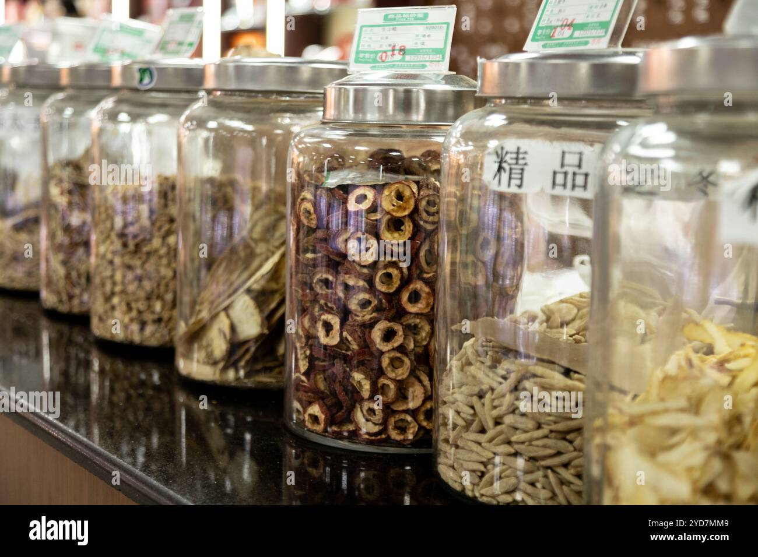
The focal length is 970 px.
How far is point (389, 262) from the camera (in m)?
0.887
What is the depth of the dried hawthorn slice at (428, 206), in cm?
87.8
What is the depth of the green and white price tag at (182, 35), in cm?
135.0
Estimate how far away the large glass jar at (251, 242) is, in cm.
109.7
